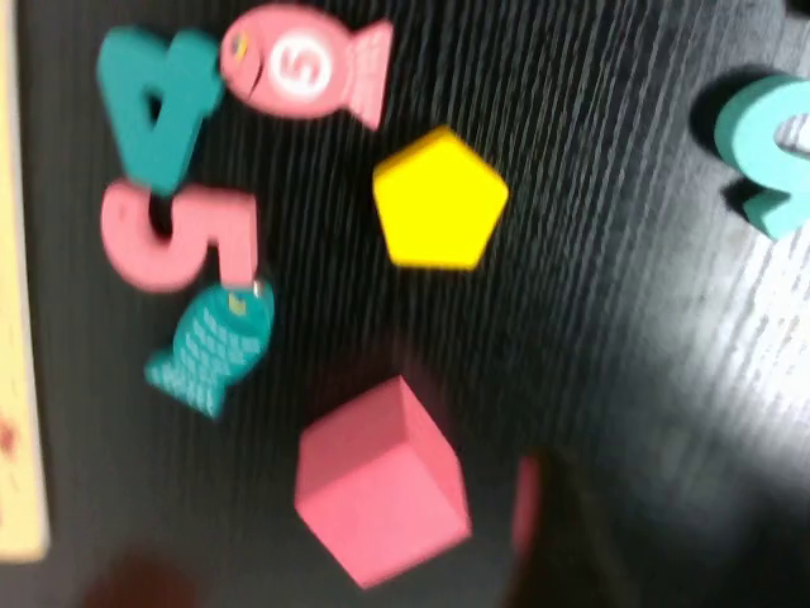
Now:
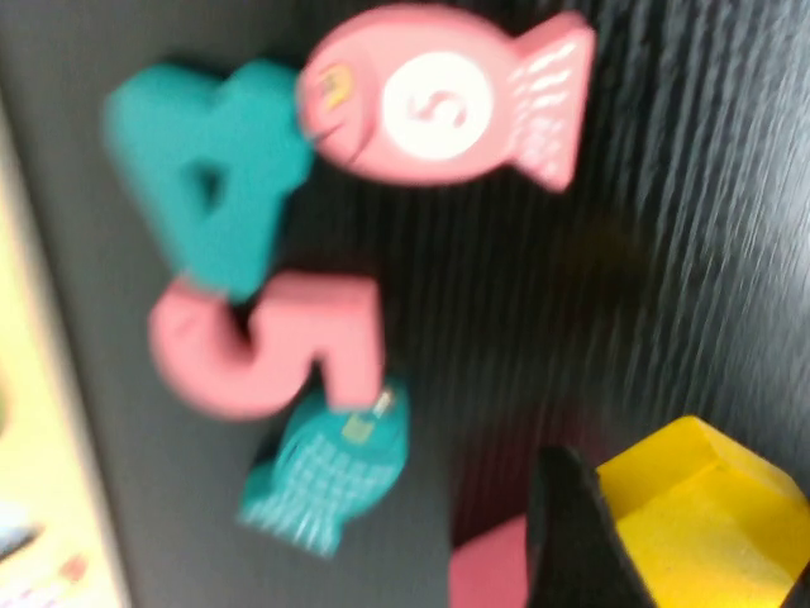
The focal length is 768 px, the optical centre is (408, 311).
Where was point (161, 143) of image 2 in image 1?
[124, 75]
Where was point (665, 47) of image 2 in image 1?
[440, 50]
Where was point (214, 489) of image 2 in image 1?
[124, 362]
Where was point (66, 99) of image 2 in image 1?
[62, 47]
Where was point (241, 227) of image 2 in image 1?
[170, 137]
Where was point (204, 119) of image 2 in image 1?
[155, 61]
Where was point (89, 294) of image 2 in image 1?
[53, 191]
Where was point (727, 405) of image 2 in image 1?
[489, 301]
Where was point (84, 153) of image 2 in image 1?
[67, 85]
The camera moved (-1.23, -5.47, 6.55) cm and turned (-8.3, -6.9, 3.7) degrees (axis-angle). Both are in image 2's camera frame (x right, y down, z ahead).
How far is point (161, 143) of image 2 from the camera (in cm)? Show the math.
Match in image 1: (124, 75)
Lens distortion: small
Without the rotation = (124, 75) rotated by (8.3, 6.9, -3.7) degrees = (195, -25)
Shift in y = -25 - 143 = -168 px
Pixels from centre = -25 - 311 = -336 px
Depth = (focal length * move down - pixels from centre * move ahead) / shift = (768 * (-5.47) - (-336) * 6.55) / (-168) = (-4200.96 - (-2200.8)) / (-168) = -2000.16 / (-168) = 11.9 cm
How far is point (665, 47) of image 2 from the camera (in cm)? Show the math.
Match in image 1: (440, 50)
Lens distortion: small
Without the rotation = (440, 50) rotated by (8.3, 6.9, -3.7) degrees = (517, -90)
Shift in x = 517 - 665 = -148 px
Pixels from centre = 517 - 408 = 109 px
Depth = (focal length * move right - pixels from centre * move ahead) / shift = (768 * (-1.23) - 109 * 6.55) / (-148) = (-944.64 - 713.95) / (-148) = -1658.59 / (-148) = 11.2 cm
